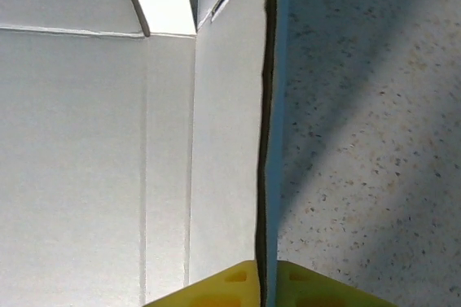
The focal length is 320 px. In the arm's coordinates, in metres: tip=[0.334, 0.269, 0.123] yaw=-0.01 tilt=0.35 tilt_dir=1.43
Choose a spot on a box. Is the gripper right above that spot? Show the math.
Box: at (98, 164)
Going straight down, the gripper lands at: (257, 192)
Error right in the picture ≈ -0.101 m
Error up in the picture ≈ 0.020 m
Picture right, in the arm's axes = (cos(yaw), sin(yaw)) = (cos(-0.01), sin(-0.01)) = (1.000, -0.010)
Picture up, in the arm's axes = (-sin(yaw), cos(yaw)) = (0.010, 1.000)
Move = error right * picture right + error up * picture up = -0.101 * (1.000, -0.010) + 0.020 * (0.010, 1.000) = (-0.101, 0.021) m
Goal = tip + move = (0.334, 0.269) + (-0.101, 0.021) = (0.233, 0.290) m
Length of the move = sqrt((-0.101)^2 + 0.021^2) = 0.103 m
Lined up (within 0.02 m)? 0.103 >= 0.02, so no
